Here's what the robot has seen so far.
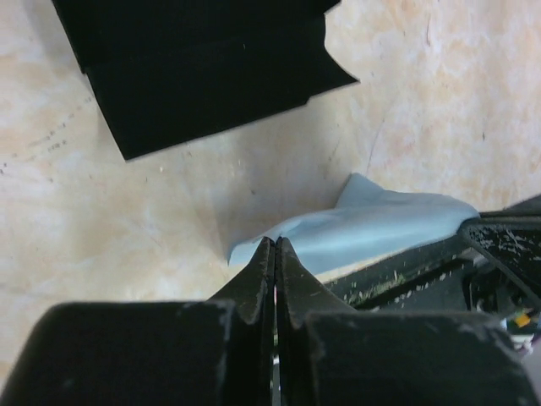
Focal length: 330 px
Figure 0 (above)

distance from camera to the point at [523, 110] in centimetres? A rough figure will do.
37 cm
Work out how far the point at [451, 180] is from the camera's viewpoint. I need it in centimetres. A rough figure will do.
32 cm
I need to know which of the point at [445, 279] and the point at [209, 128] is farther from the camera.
the point at [445, 279]
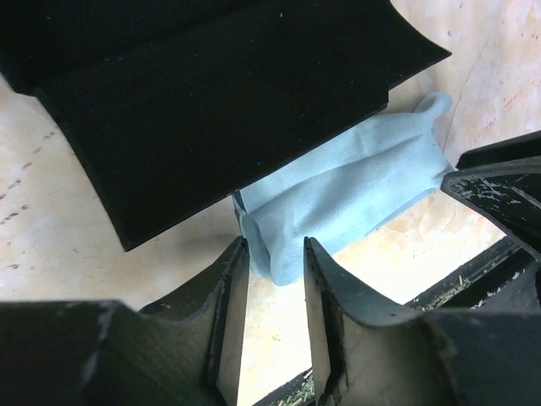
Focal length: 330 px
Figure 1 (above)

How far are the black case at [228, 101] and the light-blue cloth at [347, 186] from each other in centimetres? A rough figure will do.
7 cm
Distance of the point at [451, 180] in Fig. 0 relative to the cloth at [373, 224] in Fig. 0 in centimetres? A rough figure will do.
21 cm
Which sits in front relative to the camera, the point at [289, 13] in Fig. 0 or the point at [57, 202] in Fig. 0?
the point at [57, 202] in Fig. 0
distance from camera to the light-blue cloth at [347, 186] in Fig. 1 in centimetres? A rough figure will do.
16 cm
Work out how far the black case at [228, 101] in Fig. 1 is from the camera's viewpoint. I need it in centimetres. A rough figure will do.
12 cm
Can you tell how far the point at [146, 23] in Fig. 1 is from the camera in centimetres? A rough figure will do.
11 cm
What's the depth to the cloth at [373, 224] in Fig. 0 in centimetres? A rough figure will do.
16 cm
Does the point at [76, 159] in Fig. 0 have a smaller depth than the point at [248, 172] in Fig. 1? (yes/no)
no
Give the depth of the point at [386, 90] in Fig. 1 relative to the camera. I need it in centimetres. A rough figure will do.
13 cm
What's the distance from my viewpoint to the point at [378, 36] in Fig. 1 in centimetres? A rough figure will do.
15 cm
